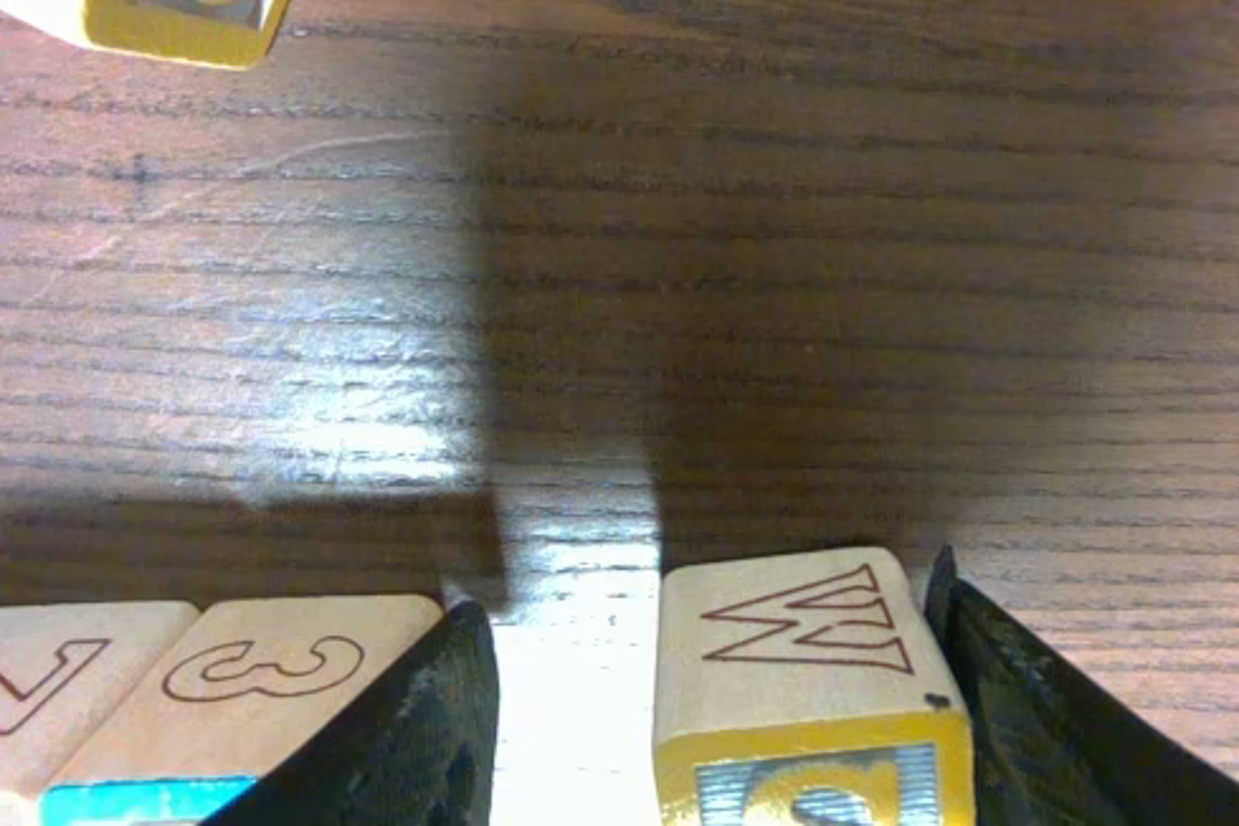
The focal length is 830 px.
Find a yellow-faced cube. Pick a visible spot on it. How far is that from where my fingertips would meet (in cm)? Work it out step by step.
Where the fingertips would meet: at (692, 668), depth ≈ 9.5 cm
Yellow-faced cube: at (806, 672), depth ≈ 8.2 cm
Forward = object depth - fingertip depth = 8.2 - 9.5 = -1.3 cm
Right of the fingertips ≈ 1.1 cm
Down from the fingertips ≈ -0.4 cm
Total distance = √(forward² + right² + down²) = √((-1.3)² + 1.1² + (-0.4)²) = 1.7 cm
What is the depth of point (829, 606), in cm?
9.2
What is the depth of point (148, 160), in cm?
8.7
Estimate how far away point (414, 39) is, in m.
0.09
